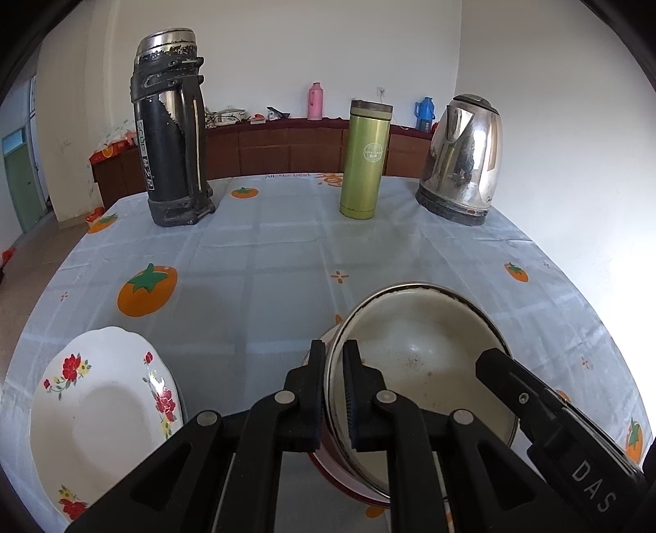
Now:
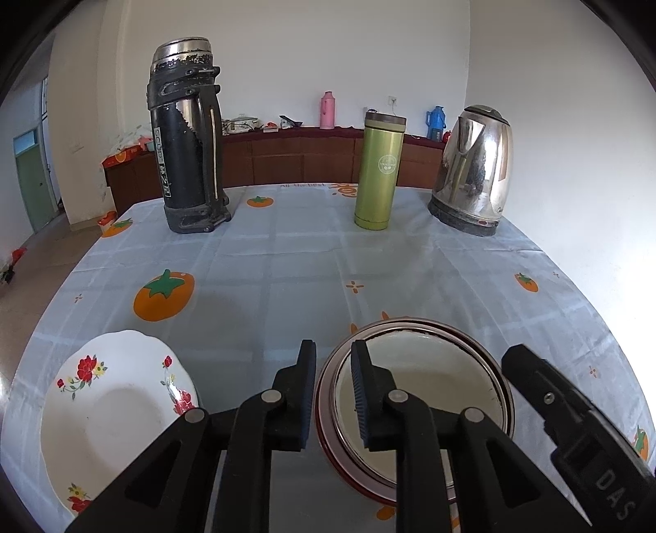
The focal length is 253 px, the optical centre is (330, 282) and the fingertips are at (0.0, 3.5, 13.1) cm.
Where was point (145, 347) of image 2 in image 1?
[127, 343]
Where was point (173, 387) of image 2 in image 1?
[154, 383]
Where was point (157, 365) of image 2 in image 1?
[139, 362]
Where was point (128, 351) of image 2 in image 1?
[111, 348]
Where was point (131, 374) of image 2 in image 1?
[115, 372]
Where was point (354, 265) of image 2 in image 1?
[339, 255]
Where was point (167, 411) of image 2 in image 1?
[150, 408]
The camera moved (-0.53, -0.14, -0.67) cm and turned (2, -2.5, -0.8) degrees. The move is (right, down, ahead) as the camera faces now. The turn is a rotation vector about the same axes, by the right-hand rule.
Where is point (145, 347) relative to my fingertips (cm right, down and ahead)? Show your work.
Match in image 1: (127, 343)
Lens distortion: too large to triangulate
Depth ≈ 16.0 cm
Right of the camera ≈ -15.1 cm
Down from the camera ≈ 5.3 cm
Offset = (right, down, depth) − fingertips = (-15.1, 5.3, 16.0) − (0.0, 3.5, 13.1) = (-15.1, 1.8, 2.9) cm
Between the fingers? no
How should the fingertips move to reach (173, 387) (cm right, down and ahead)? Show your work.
Match in image 1: (154, 383)
Lens distortion: too large to triangulate
Depth ≈ 14.2 cm
Right of the camera ≈ -11.1 cm
Down from the camera ≈ 7.4 cm
Offset = (right, down, depth) − fingertips = (-11.1, 7.4, 14.2) − (0.0, 3.5, 13.1) = (-11.1, 3.9, 1.1) cm
Between the fingers? no
